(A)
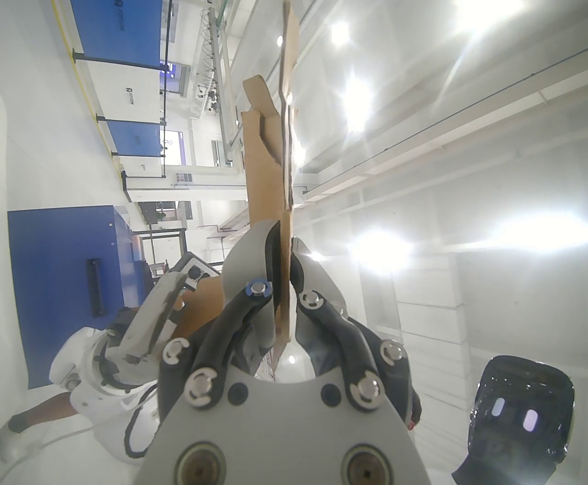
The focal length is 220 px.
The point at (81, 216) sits 0.51 metres from the camera.
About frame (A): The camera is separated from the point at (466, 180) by 3.13 metres.
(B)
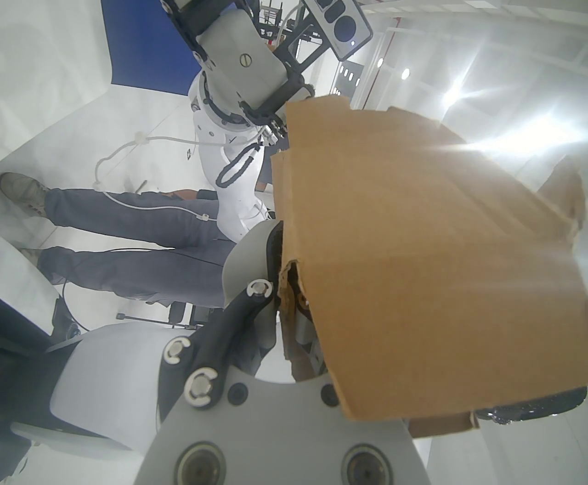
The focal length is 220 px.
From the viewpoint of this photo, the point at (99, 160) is 1.32 metres away.
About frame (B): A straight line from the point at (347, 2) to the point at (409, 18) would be 8.01 metres long.
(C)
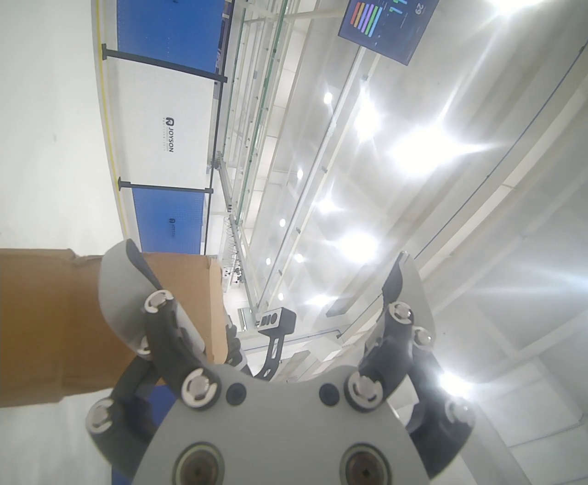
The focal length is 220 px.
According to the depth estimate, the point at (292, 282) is 6.79 metres from the camera.
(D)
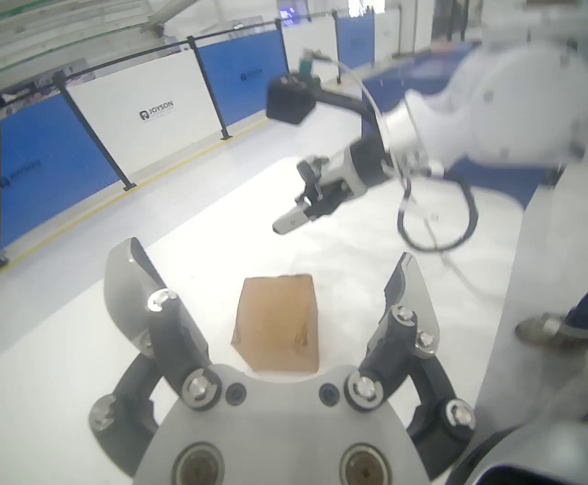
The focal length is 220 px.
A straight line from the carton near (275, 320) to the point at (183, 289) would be 0.24 metres long.
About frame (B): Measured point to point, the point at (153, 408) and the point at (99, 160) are 1.58 metres apart.
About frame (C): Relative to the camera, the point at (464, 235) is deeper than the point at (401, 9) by 1.33 metres.
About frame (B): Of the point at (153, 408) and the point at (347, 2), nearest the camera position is the point at (347, 2).
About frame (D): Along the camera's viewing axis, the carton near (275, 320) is 0.21 metres out.
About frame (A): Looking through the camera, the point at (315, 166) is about 5.82 metres away.
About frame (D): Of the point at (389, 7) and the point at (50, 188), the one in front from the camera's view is the point at (50, 188).
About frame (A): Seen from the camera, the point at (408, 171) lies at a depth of 3.95 metres.
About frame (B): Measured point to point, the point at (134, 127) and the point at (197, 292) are 1.61 metres apart.
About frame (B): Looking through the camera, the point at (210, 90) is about 0.19 metres away.
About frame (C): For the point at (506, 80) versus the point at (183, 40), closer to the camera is the point at (183, 40).
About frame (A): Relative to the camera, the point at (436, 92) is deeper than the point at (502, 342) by 0.44 metres.
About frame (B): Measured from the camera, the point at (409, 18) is 5.08 metres away.
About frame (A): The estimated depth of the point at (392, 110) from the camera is 3.85 metres.
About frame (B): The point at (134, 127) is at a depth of 1.66 metres.
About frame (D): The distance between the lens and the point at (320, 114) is 3.10 metres.
